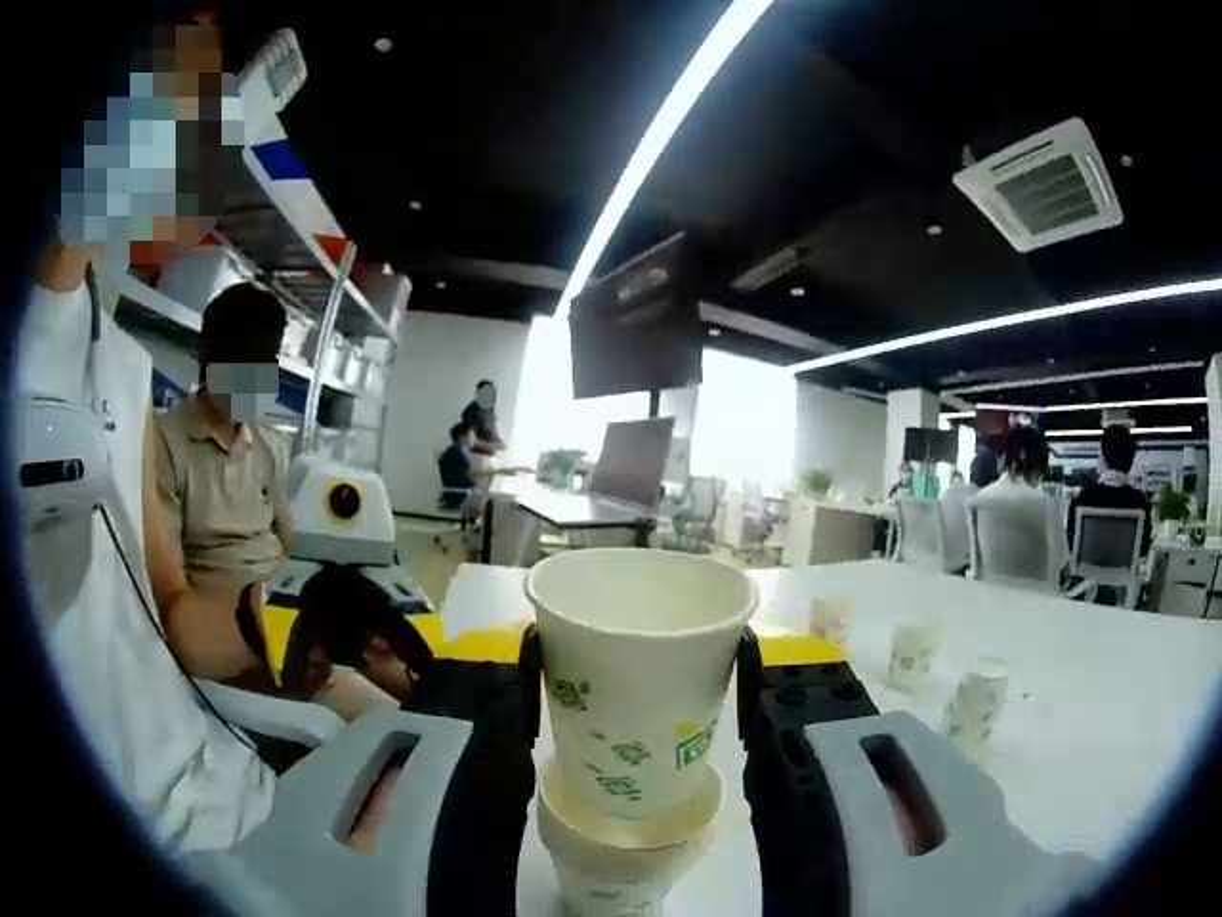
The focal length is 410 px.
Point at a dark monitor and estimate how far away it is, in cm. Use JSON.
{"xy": [631, 469], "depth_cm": 111.7}
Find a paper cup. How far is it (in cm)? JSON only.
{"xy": [634, 711], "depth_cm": 8.9}
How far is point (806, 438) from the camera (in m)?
5.939
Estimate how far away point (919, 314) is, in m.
3.765
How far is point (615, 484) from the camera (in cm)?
116.3
